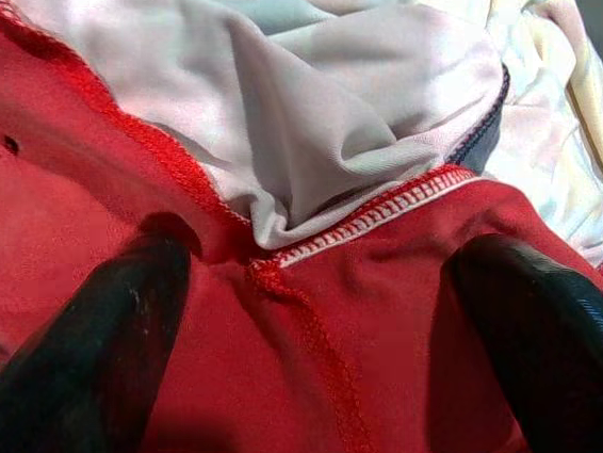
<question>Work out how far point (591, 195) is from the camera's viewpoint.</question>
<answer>The camera is 161 mm from point (591, 195).</answer>
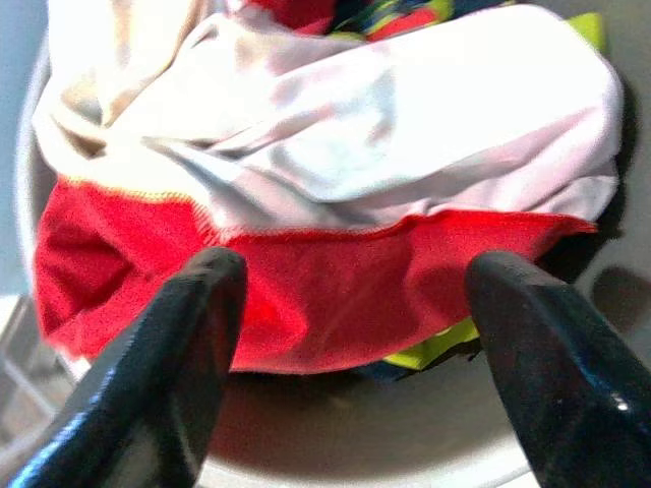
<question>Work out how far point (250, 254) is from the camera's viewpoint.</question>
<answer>The camera is 141 mm from point (250, 254).</answer>
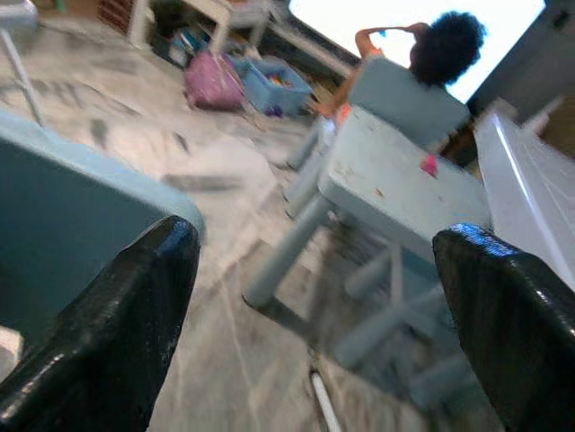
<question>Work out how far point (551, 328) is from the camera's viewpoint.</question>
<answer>The camera is 61 mm from point (551, 328).</answer>
